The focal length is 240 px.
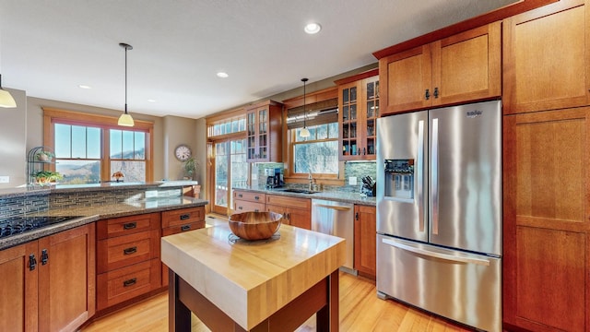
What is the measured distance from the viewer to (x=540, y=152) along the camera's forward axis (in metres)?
1.65

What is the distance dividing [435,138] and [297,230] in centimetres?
140

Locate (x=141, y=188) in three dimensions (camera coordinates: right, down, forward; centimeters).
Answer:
(-175, 26, 269)

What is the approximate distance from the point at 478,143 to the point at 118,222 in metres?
3.00

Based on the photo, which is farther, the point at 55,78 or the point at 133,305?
the point at 55,78

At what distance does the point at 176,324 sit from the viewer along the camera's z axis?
1216 millimetres

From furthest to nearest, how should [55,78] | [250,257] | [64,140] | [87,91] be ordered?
[64,140], [87,91], [55,78], [250,257]

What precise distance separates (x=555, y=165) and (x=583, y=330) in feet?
3.58

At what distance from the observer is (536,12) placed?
165 centimetres

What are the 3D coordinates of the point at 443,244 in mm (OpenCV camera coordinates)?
(1223, 648, 1937)

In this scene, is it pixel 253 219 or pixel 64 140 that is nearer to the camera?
pixel 253 219

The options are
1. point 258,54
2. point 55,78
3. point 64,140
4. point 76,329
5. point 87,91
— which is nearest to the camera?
point 76,329

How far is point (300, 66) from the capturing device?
3232 millimetres

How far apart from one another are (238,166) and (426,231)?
14.7ft

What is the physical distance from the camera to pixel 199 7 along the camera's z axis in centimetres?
200

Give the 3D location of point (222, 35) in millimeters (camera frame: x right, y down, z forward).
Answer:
(-748, -1348, 2436)

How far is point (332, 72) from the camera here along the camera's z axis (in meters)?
3.44

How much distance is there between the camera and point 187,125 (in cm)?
662

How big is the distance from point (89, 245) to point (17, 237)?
0.55 meters

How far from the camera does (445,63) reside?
1.99 meters

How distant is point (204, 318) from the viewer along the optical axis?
104cm

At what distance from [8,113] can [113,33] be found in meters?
3.57

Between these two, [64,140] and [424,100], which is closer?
[424,100]
